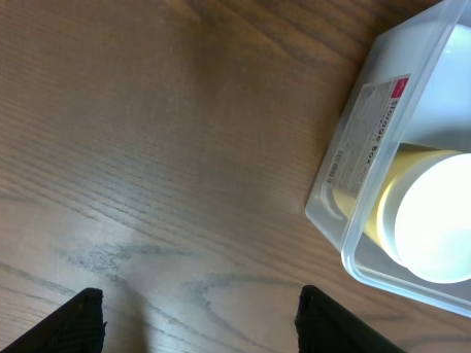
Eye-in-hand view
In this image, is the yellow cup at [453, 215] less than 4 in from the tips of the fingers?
No

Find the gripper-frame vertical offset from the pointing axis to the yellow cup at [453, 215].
Down 1.1 in

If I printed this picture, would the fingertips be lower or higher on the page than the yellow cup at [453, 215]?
Lower

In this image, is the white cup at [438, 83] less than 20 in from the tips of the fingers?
Yes

